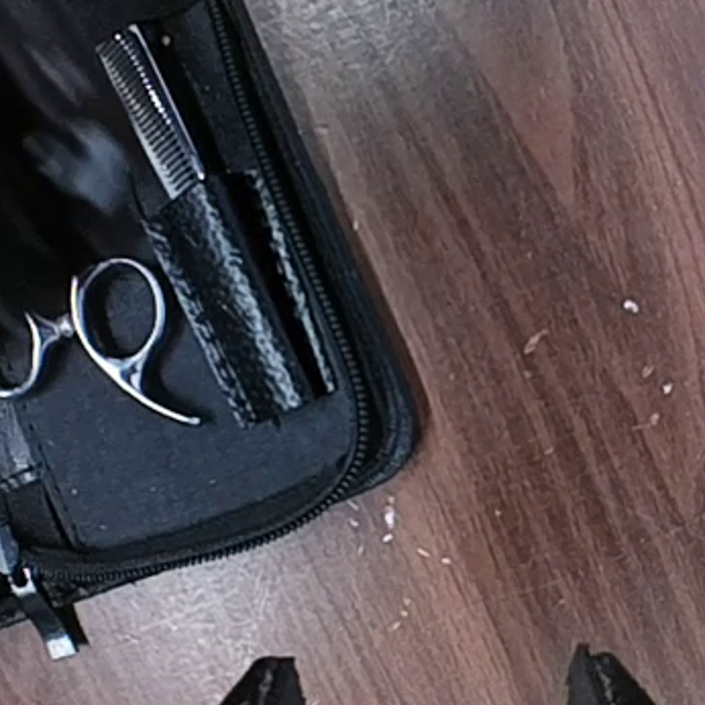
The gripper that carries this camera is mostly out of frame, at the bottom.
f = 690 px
Where does the case near <170, 447> sit, left or right, with respect to the gripper?
Answer:
Left.
How far does the arm still need to advance before the fingertips are even with the case near <170, 447>?
Answer:
6.2 cm.
